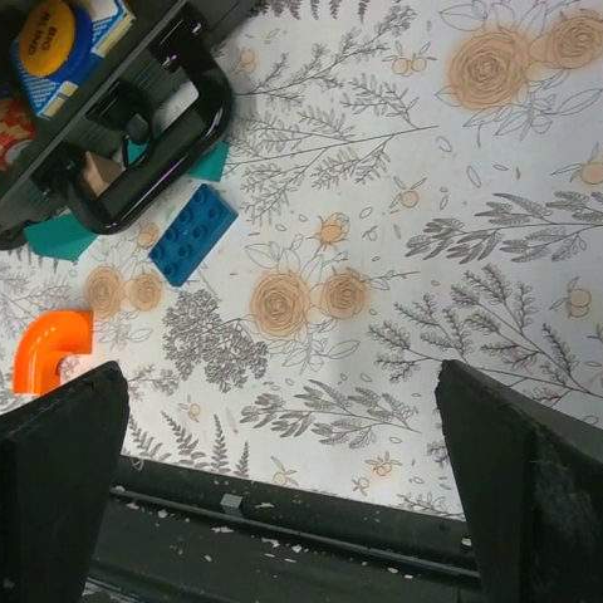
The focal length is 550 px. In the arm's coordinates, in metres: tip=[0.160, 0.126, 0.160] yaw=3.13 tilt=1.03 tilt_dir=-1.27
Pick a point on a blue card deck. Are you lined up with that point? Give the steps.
Blue card deck: pixel (42, 92)
Spot straight below the gripper: (423, 361)
Gap right in the image ≈ -0.226 m
Gap up in the image ≈ 0.175 m
Image right, in the arm's axes = (cos(yaw), sin(yaw)) = (cos(3.13), sin(3.13)) = (-1.000, 0.012)
Image up, in the arm's axes = (-sin(yaw), cos(yaw)) = (-0.012, -1.000)
Move = gap right × image right + gap up × image up = -0.226 × (-1.000, 0.012) + 0.175 × (-0.012, -1.000) = (0.224, -0.178) m
Target = tip + move = (0.160, 0.126) + (0.224, -0.178) = (0.384, -0.052) m
Distance to move = √(0.224² + (-0.178)²) = 0.286 m
Lined up (within 0.02 m)? 0.286 ≥ 0.02, so no
